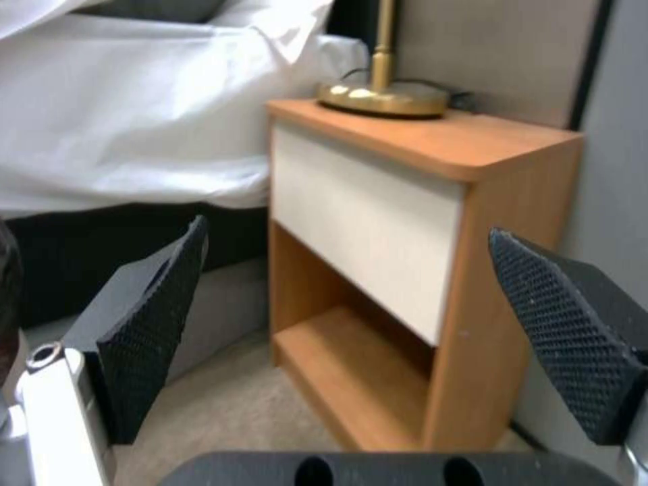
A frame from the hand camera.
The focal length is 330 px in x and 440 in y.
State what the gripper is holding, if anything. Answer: The gripper is open and isn't holding anything.
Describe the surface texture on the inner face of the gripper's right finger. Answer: It has a fine, bumpy grid-like texture.
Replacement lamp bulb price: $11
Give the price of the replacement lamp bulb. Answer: $11
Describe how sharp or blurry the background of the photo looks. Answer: The background looks soft and somewhat blurry.
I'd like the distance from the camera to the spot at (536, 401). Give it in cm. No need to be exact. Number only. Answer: 58
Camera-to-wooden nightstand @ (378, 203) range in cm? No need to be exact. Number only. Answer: 40
